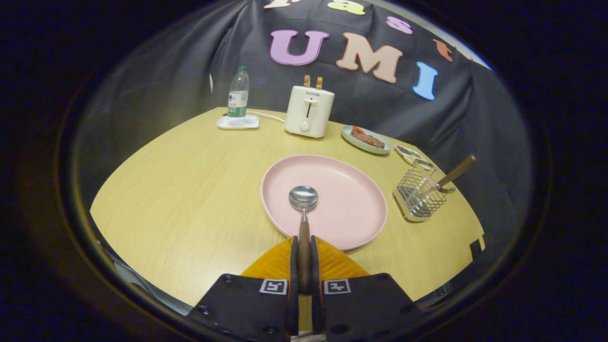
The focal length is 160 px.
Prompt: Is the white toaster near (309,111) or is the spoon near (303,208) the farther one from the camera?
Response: the white toaster

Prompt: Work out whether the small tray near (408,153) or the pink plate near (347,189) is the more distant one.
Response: the small tray

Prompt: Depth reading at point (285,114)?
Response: 64.1 cm

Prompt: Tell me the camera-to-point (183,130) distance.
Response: 35.7 cm

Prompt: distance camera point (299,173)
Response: 28.1 cm

